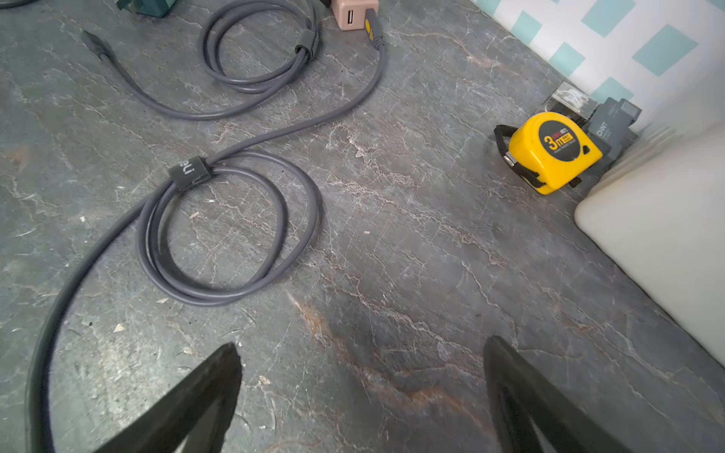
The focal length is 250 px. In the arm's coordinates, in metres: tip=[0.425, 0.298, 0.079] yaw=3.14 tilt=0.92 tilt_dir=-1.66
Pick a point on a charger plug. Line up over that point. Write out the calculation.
Charger plug: at (353, 16)
Spot straight below the gripper: (346, 359)
Offset right in the image ≈ -0.001 m
Offset up in the image ≈ 0.289 m
Image right, in the arm's axes = (cos(yaw), sin(yaw)) = (cos(3.14), sin(3.14)) = (-1.000, 0.002)
Image up, in the arm's axes = (-sin(yaw), cos(yaw)) = (-0.002, -1.000)
Move = offset right × image right + offset up × image up = -0.001 × (-1.000, 0.002) + 0.289 × (-0.002, -1.000) = (0.000, -0.289) m
Target = tip + move = (0.425, 0.298) + (0.000, -0.289) = (0.425, 0.009) m
Distance to move = √(0.000² + (-0.289)²) = 0.289 m
Already lined up (within 0.02 m)? 0.289 ≥ 0.02, so no
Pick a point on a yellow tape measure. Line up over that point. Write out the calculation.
Yellow tape measure: at (553, 151)
Spot straight below the gripper: (346, 359)
Offset right in the image ≈ 0.150 m
Offset up in the image ≈ 0.131 m
Image right, in the arm's axes = (cos(yaw), sin(yaw)) = (cos(3.14), sin(3.14)) = (-1.000, 0.002)
Image up, in the arm's axes = (-sin(yaw), cos(yaw)) = (-0.002, -1.000)
Move = offset right × image right + offset up × image up = 0.150 × (-1.000, 0.002) + 0.131 × (-0.002, -1.000) = (-0.150, -0.131) m
Target = tip + move = (0.425, 0.298) + (-0.150, -0.131) = (0.275, 0.167) m
Distance to move = √((-0.150)² + (-0.131)²) = 0.199 m
Already lined up (within 0.02 m)? 0.199 ≥ 0.02, so no
